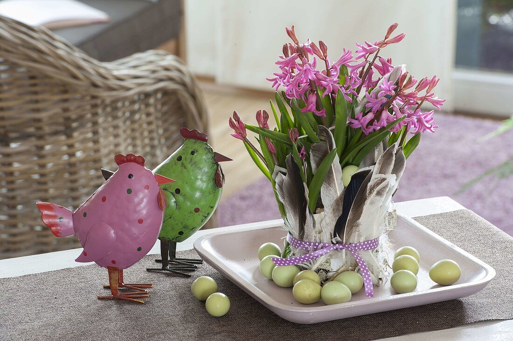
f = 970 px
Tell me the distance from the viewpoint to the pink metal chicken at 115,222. ~1.20m.
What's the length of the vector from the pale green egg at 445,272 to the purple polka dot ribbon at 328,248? ~0.16m.
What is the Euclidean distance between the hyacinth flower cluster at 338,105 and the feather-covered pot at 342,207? ~0.14m.
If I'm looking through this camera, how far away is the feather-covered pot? ~1.23m.
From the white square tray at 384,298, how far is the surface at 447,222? ~0.35m.
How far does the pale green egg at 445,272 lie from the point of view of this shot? ~1.27m.
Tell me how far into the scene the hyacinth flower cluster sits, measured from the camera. ~1.17m.
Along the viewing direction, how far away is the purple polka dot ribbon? ~1.24m.
